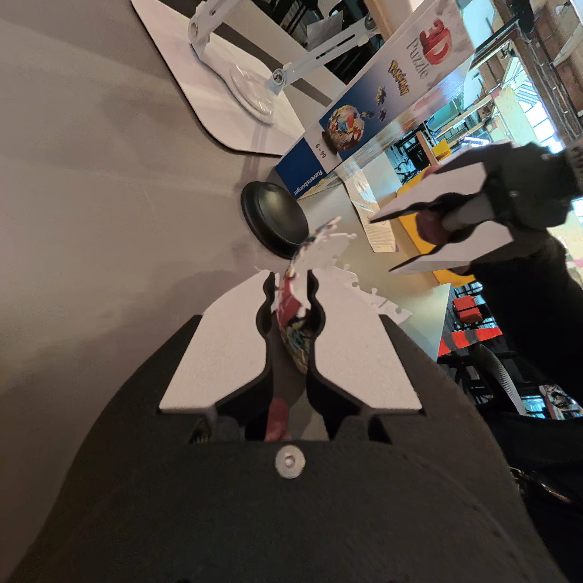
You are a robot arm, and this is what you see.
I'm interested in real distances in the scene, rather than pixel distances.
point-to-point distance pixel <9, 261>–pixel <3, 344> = 0.037 m
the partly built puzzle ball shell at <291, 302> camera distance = 0.145 m
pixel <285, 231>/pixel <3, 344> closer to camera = pixel <3, 344>
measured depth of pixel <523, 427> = 0.310 m
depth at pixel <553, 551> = 0.210 m
